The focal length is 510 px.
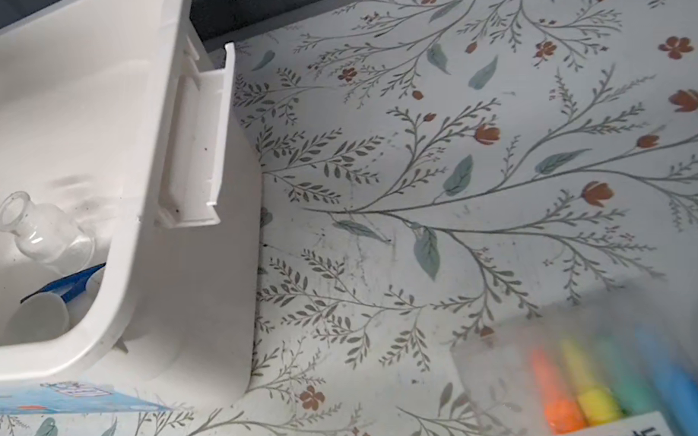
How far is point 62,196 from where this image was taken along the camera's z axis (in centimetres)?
42.8

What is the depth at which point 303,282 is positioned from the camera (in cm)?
35.8

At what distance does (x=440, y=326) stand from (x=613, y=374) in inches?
3.31

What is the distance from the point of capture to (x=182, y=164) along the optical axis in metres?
0.240

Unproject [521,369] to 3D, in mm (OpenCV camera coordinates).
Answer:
(84, 74, 296)

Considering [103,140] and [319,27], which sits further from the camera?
[319,27]

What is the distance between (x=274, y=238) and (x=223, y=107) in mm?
153

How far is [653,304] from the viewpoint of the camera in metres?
0.297

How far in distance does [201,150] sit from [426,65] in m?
0.228

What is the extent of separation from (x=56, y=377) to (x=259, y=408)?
0.555 feet

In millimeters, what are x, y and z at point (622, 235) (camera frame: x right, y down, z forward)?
(143, 8, 321)

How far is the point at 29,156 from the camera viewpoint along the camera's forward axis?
388 mm

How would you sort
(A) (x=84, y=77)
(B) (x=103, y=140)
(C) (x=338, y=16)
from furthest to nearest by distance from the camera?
1. (C) (x=338, y=16)
2. (B) (x=103, y=140)
3. (A) (x=84, y=77)

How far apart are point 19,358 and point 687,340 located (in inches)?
11.94

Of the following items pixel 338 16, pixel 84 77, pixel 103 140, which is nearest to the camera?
pixel 84 77

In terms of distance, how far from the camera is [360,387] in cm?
31.6

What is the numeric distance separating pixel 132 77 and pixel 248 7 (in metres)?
0.221

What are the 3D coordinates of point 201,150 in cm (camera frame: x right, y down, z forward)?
(-7.7, -3.2, 25.0)

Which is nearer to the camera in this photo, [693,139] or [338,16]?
[693,139]

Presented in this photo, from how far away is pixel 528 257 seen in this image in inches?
12.95

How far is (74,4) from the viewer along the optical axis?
0.296 metres

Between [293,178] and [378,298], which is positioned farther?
[293,178]

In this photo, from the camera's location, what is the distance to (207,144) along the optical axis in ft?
0.824
